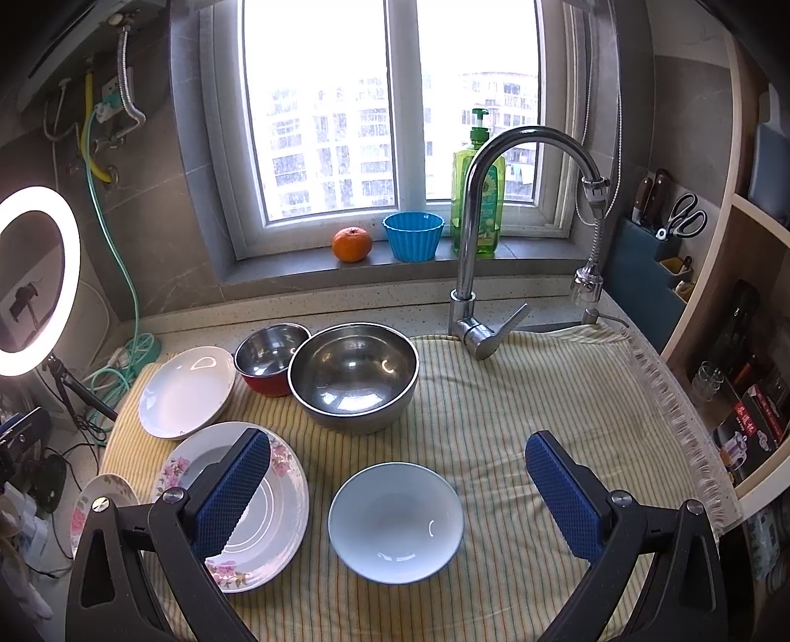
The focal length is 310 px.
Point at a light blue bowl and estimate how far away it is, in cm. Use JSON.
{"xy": [413, 232], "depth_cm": 49.2}
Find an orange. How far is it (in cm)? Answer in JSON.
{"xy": [352, 244], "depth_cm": 52.3}
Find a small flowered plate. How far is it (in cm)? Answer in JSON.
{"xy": [267, 536], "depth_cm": 24.1}
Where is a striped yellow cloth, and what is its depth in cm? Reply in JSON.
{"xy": [577, 384], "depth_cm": 37.7}
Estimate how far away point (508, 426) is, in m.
0.343
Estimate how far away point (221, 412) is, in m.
0.362
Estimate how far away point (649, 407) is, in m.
0.328
